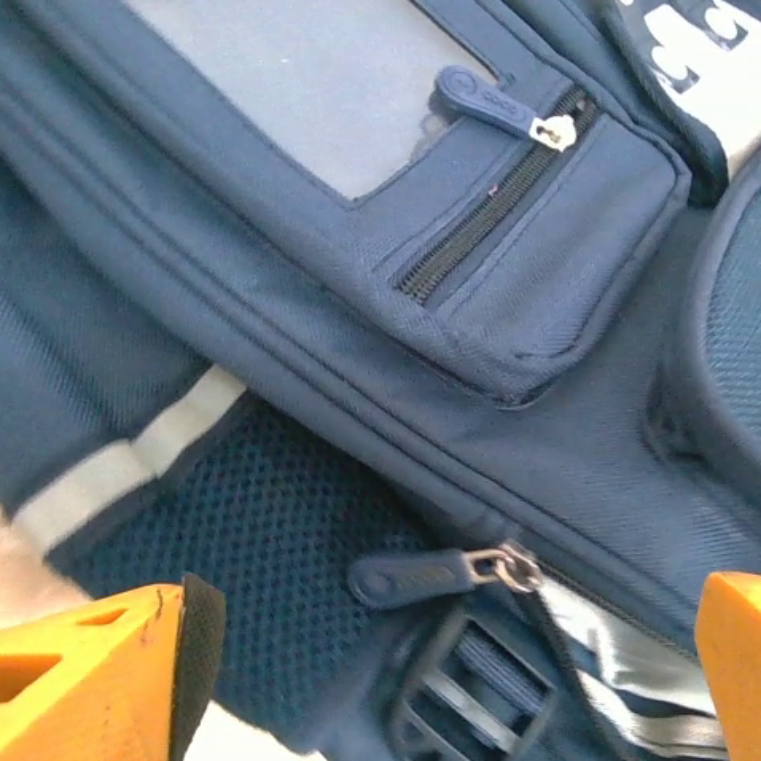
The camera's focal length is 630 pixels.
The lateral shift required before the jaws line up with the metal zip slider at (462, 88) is 3 millimetres right.
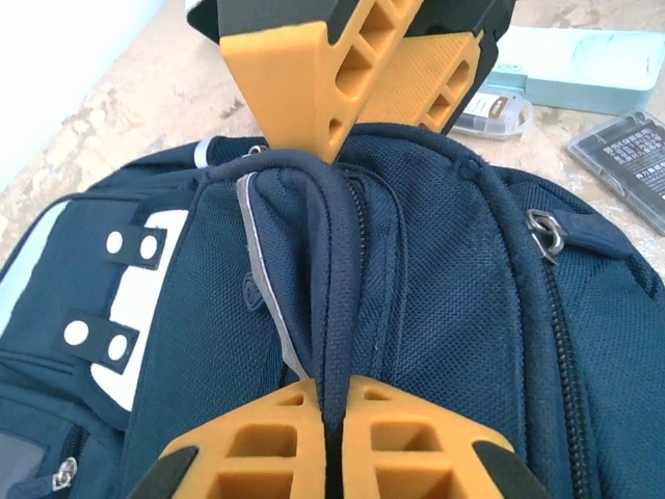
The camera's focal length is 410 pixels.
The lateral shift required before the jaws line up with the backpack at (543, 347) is 50 millimetres right.
